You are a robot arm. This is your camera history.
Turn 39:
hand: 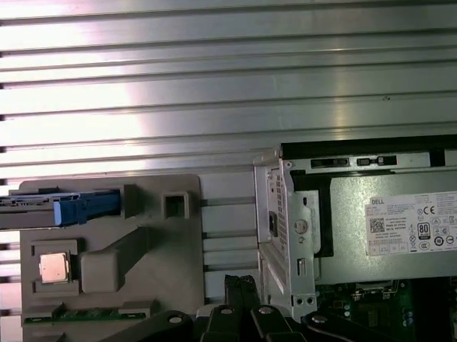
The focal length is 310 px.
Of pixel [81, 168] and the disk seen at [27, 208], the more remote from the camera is pixel [81, 168].
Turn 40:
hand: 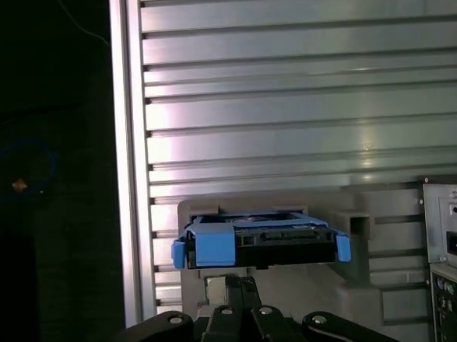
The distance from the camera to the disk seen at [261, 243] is 8 in.
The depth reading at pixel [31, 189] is 45 in.
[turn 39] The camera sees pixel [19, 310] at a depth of 14 in.
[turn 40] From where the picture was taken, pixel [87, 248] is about 45 in away.
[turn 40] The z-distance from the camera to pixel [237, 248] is 8 in.
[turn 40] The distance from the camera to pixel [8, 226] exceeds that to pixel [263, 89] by 30 in.
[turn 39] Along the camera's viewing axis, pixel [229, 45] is 15 in out.
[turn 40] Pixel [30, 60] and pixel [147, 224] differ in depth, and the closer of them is pixel [147, 224].
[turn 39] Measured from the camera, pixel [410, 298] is 14 in away.
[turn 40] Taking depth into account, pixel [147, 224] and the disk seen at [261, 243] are 8 in apart.
